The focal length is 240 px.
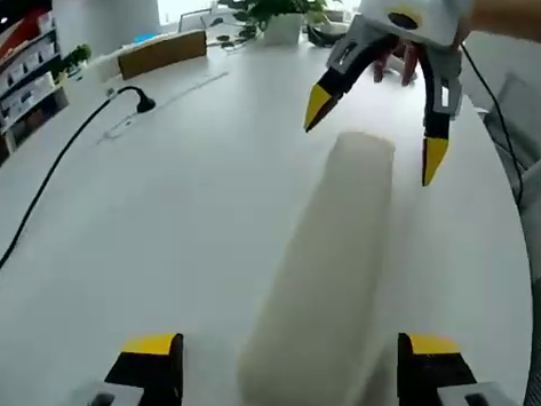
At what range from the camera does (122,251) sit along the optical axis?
17.5cm

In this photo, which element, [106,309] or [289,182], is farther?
[289,182]

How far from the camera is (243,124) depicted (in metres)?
0.302

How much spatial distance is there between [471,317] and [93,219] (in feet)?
1.152

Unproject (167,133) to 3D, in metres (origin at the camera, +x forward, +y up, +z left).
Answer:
(0.302, 0.097, 0.142)

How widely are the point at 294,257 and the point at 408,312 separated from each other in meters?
0.088

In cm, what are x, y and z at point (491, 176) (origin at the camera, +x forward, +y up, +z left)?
(22.9, 4.6, -30.0)

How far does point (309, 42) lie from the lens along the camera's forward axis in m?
0.804

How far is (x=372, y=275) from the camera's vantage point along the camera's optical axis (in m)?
0.149

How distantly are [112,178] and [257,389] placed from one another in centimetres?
26.4

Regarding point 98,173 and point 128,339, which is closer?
point 128,339

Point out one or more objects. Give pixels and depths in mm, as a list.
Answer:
- closed cutlery case (320,280): 147 mm

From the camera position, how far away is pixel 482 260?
14.8 centimetres

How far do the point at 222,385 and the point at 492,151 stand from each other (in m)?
0.482

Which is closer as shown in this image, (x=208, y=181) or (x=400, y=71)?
(x=208, y=181)

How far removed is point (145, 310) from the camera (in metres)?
0.140

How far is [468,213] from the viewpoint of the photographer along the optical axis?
0.185 metres

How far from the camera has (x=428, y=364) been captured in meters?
0.062
